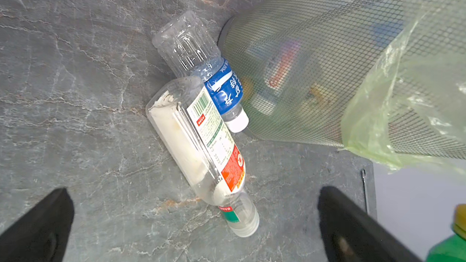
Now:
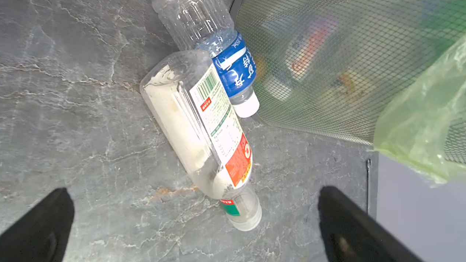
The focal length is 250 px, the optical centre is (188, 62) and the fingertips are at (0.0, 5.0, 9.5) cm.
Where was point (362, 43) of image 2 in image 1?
[321, 61]
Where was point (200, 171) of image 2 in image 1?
[201, 183]
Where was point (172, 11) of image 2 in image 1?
[169, 46]
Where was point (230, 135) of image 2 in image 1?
[224, 146]
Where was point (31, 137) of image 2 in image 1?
[59, 157]
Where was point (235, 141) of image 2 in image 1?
[228, 151]
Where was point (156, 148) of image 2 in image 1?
[161, 163]
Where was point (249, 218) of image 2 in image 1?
[247, 224]
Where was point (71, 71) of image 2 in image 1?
[89, 101]
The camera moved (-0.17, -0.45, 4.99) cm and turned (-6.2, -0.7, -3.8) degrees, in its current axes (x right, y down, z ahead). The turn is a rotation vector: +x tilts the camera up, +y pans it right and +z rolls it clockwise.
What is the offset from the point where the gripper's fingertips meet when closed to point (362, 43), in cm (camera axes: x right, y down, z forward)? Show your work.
Match in image 1: (321, 61)
Lens distortion: small
Corrected for the turn = (321, 61) rotated by (6.2, 0.7, 3.8) degrees = (326, 43)
Shift in x = 326 - 362 = -36 px
Pixels from centre = 326 - 188 = 138 px
Depth = (focal length * move right - pixels from centre * move ahead) / shift = (250 * (-0.17) - 138 * 4.99) / (-36) = (-42.5 - 688.62) / (-36) = -731.12 / (-36) = 20.3 cm
Right of the camera = (x - centre x) * depth / focal length = (362 - 188) * 20.3 / 250 = 14.1 cm
Down from the camera = (y - centre y) * depth / focal length = (43 - 62) * 20.3 / 250 = -1.5 cm
From the fingertips = (right, down, depth) - fingertips = (14.1, -1.5, 20.3) - (0.0, 5.0, 9.5) = (14.1, -6.5, 10.8) cm
Between the fingers? no
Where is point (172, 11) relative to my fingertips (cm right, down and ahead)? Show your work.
Match in image 1: (169, 46)
Lens distortion: small
Corrected for the turn = (169, 46) rotated by (6.2, 0.7, 3.8) degrees = (174, 17)
Shift in y = 17 - 11 = 6 px, too small to triangulate
Estimated depth ≈ 23.1 cm
Right of the camera ≈ -1.5 cm
Down from the camera ≈ -4.4 cm
From the fingertips = (right, down, depth) - fingertips = (-1.5, -4.4, 23.1) - (0.0, 5.0, 9.5) = (-1.5, -9.4, 13.6) cm
Between the fingers? no
